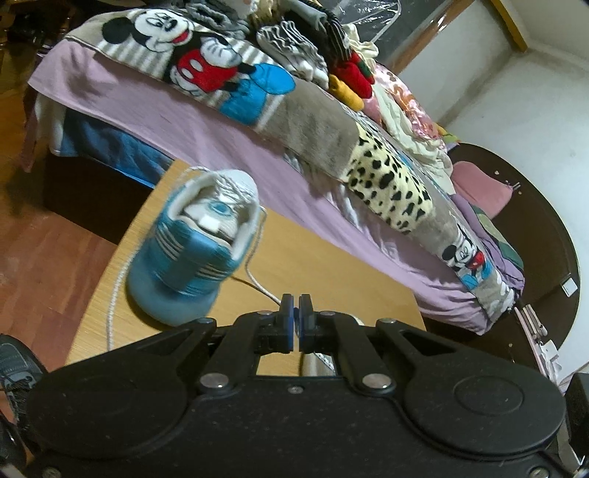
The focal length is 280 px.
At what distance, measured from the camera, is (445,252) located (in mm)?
759

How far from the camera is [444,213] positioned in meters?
0.713

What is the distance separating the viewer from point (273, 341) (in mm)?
100

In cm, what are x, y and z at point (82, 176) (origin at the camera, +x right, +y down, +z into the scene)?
(-45.1, -12.8, 43.9)

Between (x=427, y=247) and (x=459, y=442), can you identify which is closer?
(x=459, y=442)

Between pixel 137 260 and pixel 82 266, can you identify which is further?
pixel 82 266

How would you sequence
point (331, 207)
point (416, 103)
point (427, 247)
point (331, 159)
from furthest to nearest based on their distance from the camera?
point (416, 103)
point (427, 247)
point (331, 207)
point (331, 159)

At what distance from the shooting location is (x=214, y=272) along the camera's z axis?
0.742ft

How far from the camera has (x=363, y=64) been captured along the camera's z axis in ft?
2.325

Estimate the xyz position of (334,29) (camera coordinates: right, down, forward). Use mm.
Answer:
(92, -492, 507)

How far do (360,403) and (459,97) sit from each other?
3.061 meters

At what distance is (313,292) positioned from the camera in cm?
42.5

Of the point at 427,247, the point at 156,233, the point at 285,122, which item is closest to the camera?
the point at 156,233

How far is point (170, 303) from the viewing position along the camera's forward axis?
0.723 ft

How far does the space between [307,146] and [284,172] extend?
0.069 metres

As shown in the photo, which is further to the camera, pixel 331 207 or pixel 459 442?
pixel 331 207

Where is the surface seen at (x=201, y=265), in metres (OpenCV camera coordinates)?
(-0.078, 0.023, 0.216)

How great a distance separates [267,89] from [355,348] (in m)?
0.474

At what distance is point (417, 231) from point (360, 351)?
2.270 ft

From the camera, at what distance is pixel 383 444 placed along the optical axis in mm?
41

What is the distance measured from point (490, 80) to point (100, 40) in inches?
124.71

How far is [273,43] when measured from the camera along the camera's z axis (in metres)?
0.481

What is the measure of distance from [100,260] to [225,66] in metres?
0.500
